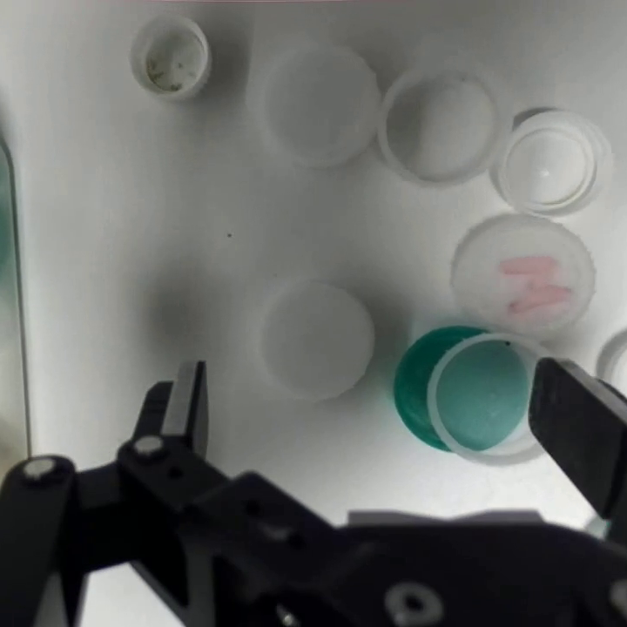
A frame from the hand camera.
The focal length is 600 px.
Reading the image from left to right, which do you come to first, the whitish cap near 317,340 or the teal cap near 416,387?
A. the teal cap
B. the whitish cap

B

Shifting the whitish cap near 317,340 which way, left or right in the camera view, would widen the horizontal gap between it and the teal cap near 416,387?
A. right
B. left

B

